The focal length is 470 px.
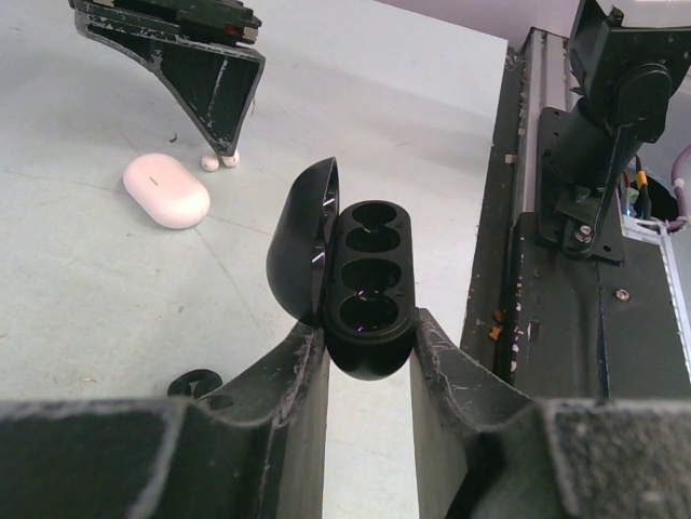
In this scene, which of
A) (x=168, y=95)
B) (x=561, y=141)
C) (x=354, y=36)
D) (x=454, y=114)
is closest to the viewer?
(x=561, y=141)

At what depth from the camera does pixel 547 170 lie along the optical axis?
38.9cm

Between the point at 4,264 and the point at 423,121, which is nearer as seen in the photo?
the point at 4,264

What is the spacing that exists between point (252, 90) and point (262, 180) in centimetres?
7.1

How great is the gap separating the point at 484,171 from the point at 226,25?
0.238 metres

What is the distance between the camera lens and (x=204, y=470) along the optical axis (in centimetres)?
4.7

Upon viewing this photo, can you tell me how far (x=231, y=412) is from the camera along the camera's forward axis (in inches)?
2.81

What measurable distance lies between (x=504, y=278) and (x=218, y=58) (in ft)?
0.813

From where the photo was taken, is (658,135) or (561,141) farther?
(561,141)

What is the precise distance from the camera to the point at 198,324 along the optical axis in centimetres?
27.8

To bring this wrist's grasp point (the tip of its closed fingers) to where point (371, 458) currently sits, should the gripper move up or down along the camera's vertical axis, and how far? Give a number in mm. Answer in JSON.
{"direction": "down", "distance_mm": 85}

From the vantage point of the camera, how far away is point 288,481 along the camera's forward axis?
7.0 centimetres

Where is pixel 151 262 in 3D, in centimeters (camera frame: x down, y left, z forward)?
(0.2, 12.1, 30.1)

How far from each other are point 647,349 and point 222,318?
0.277m

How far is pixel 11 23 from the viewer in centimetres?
45.5

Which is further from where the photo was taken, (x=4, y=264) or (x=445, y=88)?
(x=445, y=88)

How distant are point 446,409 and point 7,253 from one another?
1.031ft

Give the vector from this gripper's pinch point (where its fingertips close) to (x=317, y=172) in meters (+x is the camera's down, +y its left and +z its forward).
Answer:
(-0.045, 0.018, -0.006)

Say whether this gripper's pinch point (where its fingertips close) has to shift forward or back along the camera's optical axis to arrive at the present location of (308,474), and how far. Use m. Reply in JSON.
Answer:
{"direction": "back", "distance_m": 0.060}

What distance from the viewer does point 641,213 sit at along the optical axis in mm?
391

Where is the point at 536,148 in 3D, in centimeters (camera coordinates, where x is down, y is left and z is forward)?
(-10.6, -18.3, 43.0)

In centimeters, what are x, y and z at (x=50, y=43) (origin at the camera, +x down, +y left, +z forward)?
(-19.6, 26.7, 44.1)

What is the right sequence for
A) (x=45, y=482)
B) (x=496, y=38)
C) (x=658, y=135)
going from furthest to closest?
(x=496, y=38)
(x=658, y=135)
(x=45, y=482)

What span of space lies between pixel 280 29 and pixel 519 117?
11.11 inches

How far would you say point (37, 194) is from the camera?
1.071 feet

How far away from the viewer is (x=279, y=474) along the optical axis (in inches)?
2.49

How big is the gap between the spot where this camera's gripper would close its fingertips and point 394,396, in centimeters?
12.9
